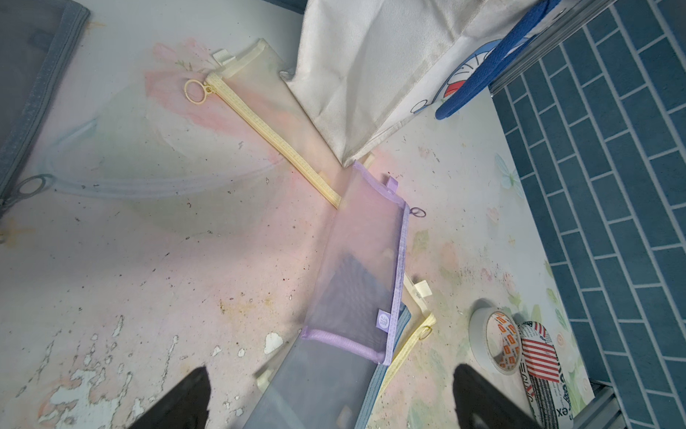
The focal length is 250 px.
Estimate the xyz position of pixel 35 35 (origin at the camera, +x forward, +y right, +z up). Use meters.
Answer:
(0.233, -0.295, 0.162)

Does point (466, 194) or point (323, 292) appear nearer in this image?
point (323, 292)

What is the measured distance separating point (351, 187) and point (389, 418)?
278mm

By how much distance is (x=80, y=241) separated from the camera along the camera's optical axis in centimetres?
20.4

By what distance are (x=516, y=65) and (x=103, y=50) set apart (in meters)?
0.86

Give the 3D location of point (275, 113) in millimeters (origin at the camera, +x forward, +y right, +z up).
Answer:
(339, -94, 126)

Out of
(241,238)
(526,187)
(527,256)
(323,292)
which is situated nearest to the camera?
(241,238)

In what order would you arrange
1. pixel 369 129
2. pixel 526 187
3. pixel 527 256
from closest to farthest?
pixel 369 129, pixel 527 256, pixel 526 187

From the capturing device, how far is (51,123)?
8.62 inches

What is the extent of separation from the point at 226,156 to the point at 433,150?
1.225ft

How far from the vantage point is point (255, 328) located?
0.817 ft

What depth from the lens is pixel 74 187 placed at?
21.3 cm

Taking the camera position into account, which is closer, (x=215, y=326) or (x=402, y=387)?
(x=215, y=326)

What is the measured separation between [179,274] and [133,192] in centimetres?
8.7

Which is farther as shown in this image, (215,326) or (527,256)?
(527,256)

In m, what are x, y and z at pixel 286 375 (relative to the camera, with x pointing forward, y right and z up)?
(0.248, -0.060, -0.158)

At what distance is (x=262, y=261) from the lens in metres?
0.27

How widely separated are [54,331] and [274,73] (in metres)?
0.35

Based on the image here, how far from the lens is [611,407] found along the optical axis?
53.1cm

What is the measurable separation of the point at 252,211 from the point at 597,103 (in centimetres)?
75.8

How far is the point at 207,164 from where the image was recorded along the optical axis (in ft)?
0.91

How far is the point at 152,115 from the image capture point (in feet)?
0.87

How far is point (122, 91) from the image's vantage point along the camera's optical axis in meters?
0.26
